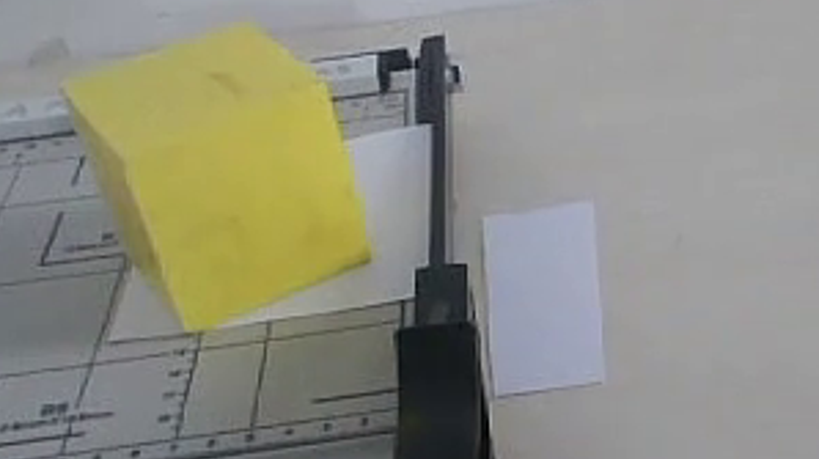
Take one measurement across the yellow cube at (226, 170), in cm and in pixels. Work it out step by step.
True size ≈ 8.1 cm
Endpoints: (178, 45), (277, 299)
Size in the image = √((277 - 178)² + (299 - 45)²) = 273 px
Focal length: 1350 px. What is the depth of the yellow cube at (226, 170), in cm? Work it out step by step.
Distance = focal length · true size / size in the image = 1350 · 8.1 / 273 = 40.1 cm
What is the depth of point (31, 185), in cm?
47.8
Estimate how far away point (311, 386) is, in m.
0.369
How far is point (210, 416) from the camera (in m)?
0.364
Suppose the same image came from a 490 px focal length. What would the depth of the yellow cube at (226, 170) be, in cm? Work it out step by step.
Distance = focal length · true size / size in the image = 490 · 8.1 / 273 = 14.5 cm
